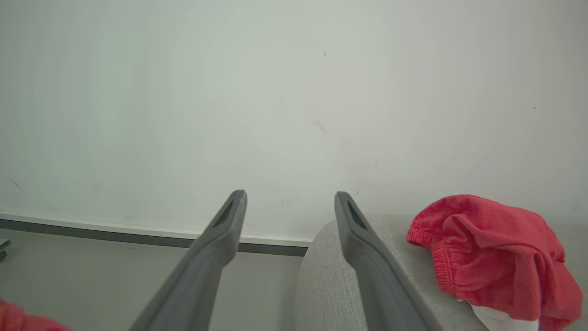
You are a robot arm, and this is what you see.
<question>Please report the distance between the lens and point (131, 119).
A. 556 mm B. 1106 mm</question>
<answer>A.</answer>
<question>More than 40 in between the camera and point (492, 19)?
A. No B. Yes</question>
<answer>A.</answer>
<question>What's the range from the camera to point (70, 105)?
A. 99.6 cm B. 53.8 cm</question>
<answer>B.</answer>
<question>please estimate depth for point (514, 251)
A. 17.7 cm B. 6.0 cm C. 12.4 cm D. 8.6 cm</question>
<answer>A.</answer>
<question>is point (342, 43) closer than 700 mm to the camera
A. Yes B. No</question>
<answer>A.</answer>
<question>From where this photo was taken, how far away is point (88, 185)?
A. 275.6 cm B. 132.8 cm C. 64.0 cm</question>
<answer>C.</answer>
